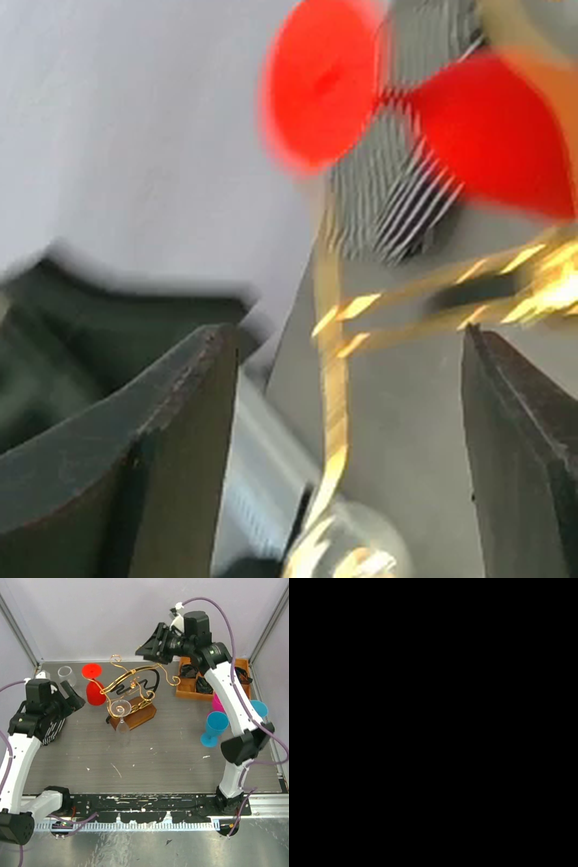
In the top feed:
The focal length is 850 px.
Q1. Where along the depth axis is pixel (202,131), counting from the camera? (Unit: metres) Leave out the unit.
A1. 0.804

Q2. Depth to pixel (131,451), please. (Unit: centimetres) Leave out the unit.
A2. 9.0

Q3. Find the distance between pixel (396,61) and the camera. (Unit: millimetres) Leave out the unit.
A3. 695

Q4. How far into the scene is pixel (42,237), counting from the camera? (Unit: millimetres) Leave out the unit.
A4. 783

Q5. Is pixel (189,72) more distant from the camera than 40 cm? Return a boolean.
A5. True

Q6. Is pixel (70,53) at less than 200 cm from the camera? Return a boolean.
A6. True

